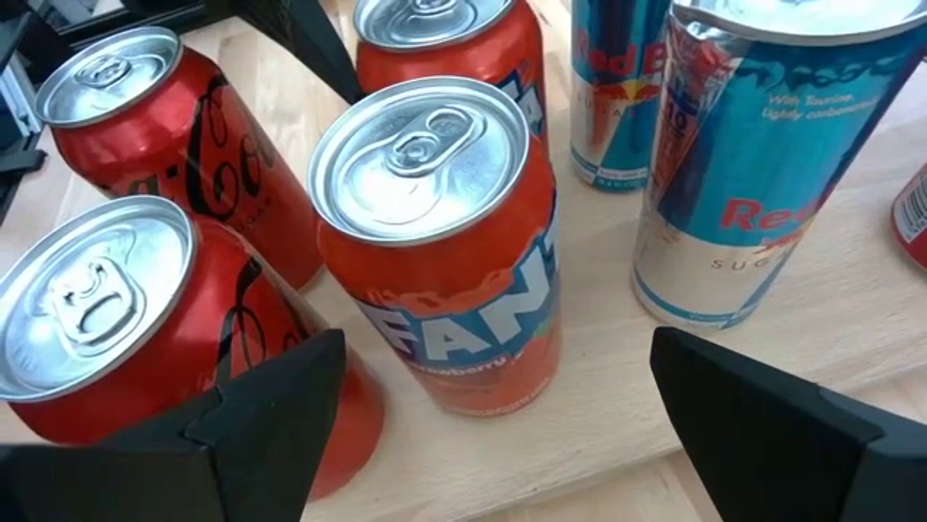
**Which side border of the image, left or right, has less space between it and the Red Bull can near (790, 71)?**
Right

**Suppose someone mistakenly exchanged the positions of the cola can near (149, 309) and the orange can near (432, 189). Would the cola can near (149, 309) end up on the right or left of the orange can near (432, 189) from this camera's view?**
Right

**If the cola can near (149, 309) is tapped gently on its right side as the camera sees it, so it shifts a bit, are the Red Bull can near (790, 71) and the cola can near (149, 309) closer together or further apart afterwards?**
Further apart

